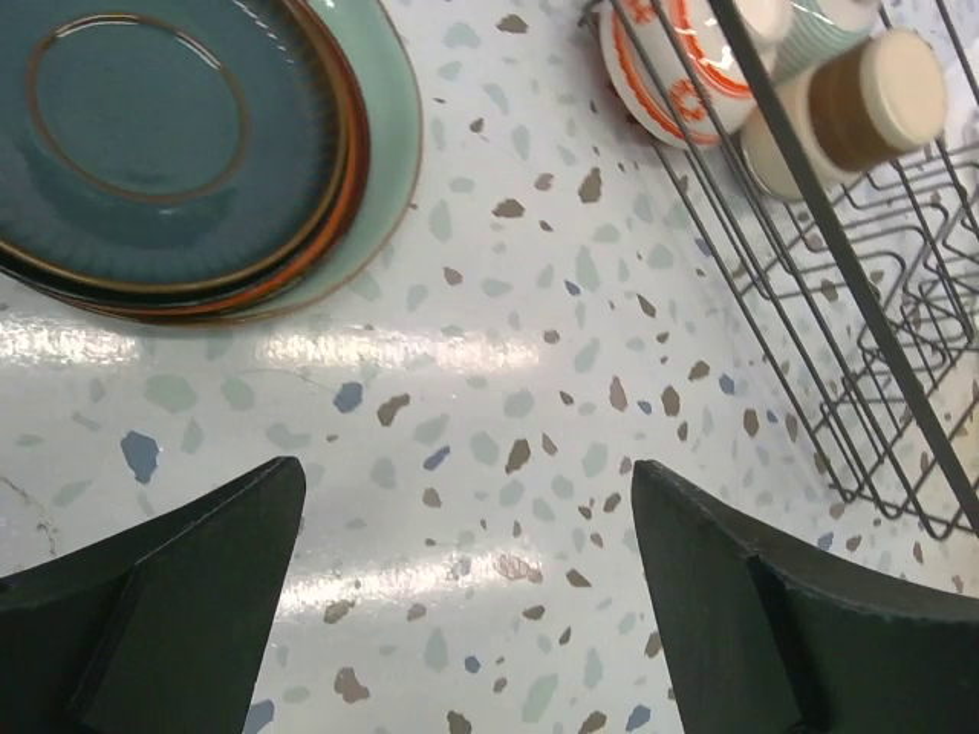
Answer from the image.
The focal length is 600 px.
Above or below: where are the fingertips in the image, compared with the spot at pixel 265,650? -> Above.
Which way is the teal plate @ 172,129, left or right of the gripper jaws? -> Left.
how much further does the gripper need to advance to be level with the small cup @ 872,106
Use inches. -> About 8.9 in.
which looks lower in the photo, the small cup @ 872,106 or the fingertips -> The fingertips.
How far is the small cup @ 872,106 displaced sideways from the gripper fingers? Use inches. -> Right 8.0 in.
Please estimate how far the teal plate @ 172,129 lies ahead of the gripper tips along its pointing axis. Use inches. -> About 5.2 in.
